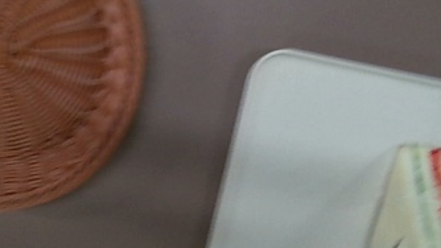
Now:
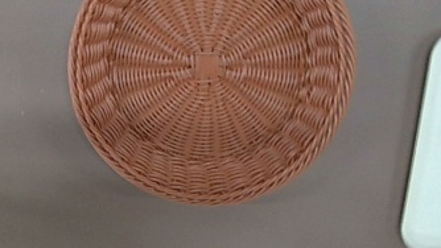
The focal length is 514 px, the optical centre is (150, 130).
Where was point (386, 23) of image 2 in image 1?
[203, 31]
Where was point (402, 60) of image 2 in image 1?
[218, 76]
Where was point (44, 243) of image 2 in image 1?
out of view
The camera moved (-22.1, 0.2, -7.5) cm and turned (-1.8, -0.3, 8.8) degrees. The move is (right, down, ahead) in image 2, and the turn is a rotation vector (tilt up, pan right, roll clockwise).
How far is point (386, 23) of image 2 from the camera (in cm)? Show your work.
In image 1: (203, 31)
Lens distortion: small
With the camera's turn undone = (203, 31) rotated by (1.8, 0.3, -8.8) degrees = (189, 7)
Shift in x = 189 − 386 = -197 px
Pixels from centre = 189 − 150 = 39 px
Depth = (focal length × move right − pixels from centre × move ahead) / shift = (514 × (-22.1) − 39 × (-7.5)) / (-197) = (-11359.4 − (-292.5)) / (-197) = -11066.9 / (-197) = 56.2 cm
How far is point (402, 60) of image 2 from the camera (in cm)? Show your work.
In image 1: (218, 76)
Lens distortion: small
With the camera's turn undone = (218, 76) rotated by (1.8, 0.3, -8.8) degrees = (211, 50)
Shift in x = 211 − 402 = -191 px
Pixels from centre = 211 − 150 = 61 px
Depth = (focal length × move right − pixels from centre × move ahead) / shift = (514 × (-22.1) − 61 × (-7.5)) / (-191) = (-11359.4 − (-457.5)) / (-191) = -10901.9 / (-191) = 57.1 cm
